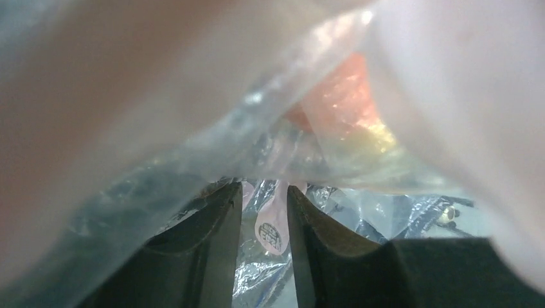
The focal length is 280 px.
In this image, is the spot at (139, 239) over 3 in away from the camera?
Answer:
Yep.
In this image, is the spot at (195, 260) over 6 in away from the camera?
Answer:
Nope.
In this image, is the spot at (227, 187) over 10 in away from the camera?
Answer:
Nope.
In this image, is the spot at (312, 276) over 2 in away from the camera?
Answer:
Yep.
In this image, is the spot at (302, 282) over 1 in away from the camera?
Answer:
Yep.
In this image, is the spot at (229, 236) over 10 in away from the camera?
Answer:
Nope.
